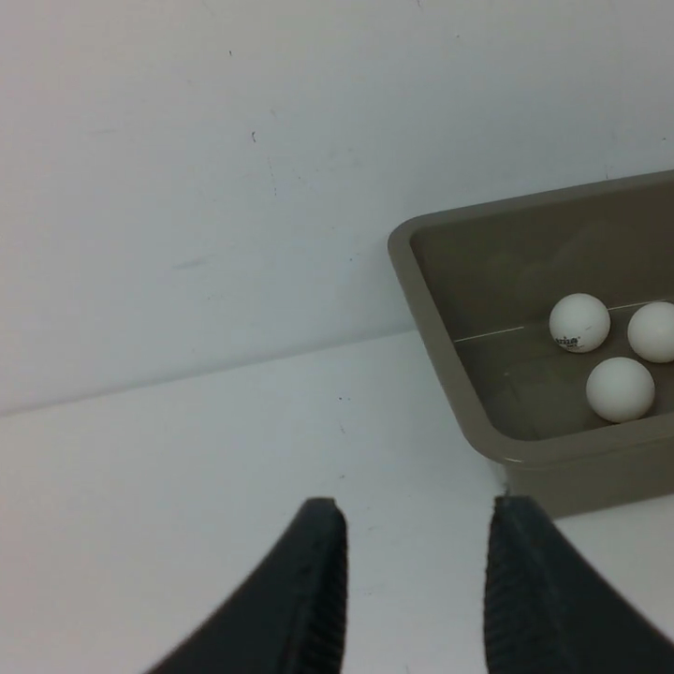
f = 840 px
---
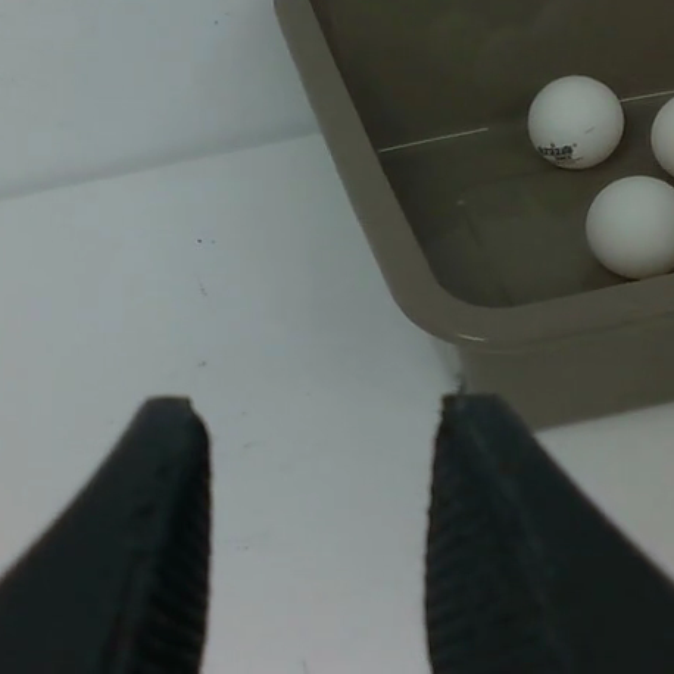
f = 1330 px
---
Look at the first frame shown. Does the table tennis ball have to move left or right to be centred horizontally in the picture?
left
